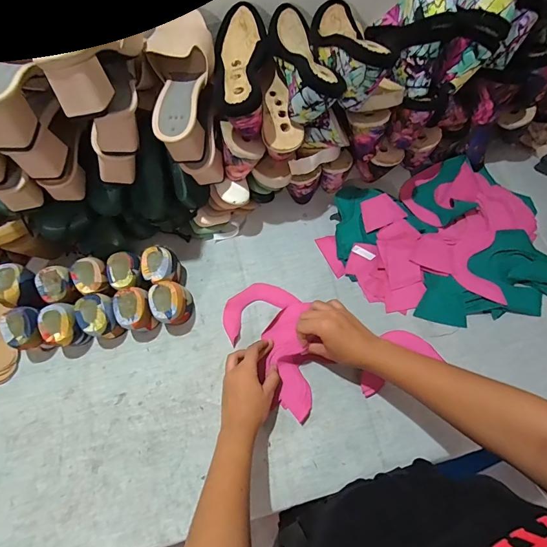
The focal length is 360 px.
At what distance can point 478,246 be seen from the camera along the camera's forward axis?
1.968 feet

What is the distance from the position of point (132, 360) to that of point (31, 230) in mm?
243

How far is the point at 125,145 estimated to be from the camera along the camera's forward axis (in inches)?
18.21

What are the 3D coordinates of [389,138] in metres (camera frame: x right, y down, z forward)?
(0.196, -0.228, 0.609)

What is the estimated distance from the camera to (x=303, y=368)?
1.811 feet

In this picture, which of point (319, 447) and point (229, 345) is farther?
point (229, 345)

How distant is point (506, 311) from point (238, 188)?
1.524ft

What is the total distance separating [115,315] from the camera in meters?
0.541

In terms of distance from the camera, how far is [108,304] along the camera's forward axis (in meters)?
0.544

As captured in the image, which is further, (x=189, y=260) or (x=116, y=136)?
(x=189, y=260)

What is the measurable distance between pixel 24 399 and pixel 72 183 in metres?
0.326

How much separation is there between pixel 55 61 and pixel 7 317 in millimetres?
365

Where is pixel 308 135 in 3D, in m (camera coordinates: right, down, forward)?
(0.053, -0.209, 0.552)

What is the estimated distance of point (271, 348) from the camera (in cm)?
55.6

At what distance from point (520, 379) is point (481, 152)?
0.398m

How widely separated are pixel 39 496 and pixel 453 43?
850mm

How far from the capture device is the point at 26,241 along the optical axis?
57.2cm

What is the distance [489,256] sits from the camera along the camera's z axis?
583 millimetres

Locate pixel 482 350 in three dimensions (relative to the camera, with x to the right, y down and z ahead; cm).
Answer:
(31.8, 11.8, 54.4)

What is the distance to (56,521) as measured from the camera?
478 millimetres
